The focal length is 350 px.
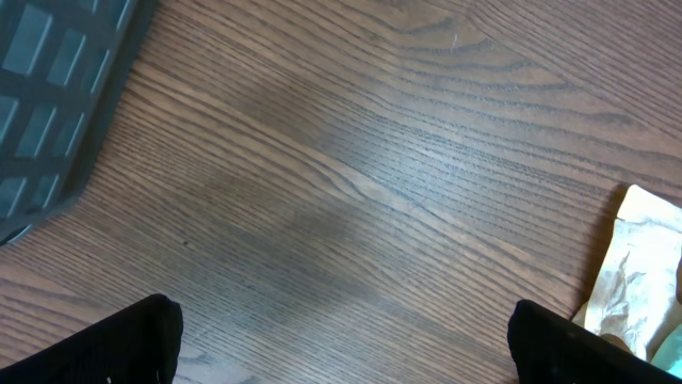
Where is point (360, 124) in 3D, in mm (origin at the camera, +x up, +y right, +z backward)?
(47, 13, -237)

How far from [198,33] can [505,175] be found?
0.231m

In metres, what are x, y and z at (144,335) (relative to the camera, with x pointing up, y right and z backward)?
(-0.034, -0.047, -0.082)

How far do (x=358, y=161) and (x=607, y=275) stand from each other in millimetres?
201

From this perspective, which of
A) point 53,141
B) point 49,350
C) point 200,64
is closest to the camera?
point 49,350

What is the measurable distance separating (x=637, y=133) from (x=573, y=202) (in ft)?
0.220

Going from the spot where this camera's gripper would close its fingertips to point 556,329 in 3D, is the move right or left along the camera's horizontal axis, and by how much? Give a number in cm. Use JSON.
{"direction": "right", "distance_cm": 4.9}

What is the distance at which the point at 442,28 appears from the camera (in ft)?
0.773

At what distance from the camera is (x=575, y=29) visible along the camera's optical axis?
24.0 centimetres

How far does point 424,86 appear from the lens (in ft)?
0.779

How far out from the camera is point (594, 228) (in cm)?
24.9

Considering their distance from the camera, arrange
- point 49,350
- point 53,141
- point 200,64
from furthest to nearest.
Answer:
point 200,64 > point 53,141 > point 49,350

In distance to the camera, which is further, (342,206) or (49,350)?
(342,206)

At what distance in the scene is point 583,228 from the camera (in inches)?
9.78

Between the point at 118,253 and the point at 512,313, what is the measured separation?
28.1 cm

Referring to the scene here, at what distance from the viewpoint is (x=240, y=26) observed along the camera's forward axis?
9.03 inches

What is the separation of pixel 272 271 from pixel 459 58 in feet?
0.644

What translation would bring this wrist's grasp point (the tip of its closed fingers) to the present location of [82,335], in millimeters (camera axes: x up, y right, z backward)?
(5, -51, 27)

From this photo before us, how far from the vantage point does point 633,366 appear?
61 millimetres

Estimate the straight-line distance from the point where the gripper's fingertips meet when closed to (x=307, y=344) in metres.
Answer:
0.168

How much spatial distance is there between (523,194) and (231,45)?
0.227m

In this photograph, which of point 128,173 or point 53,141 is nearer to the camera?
point 53,141

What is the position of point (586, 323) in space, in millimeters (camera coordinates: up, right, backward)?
(-96, 180, -252)

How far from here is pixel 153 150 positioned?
23.2 cm

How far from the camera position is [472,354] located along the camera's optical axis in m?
0.251

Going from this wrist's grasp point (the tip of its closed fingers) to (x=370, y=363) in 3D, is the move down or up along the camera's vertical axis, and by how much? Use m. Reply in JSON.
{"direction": "down", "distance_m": 0.089}

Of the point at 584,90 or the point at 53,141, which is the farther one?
the point at 584,90
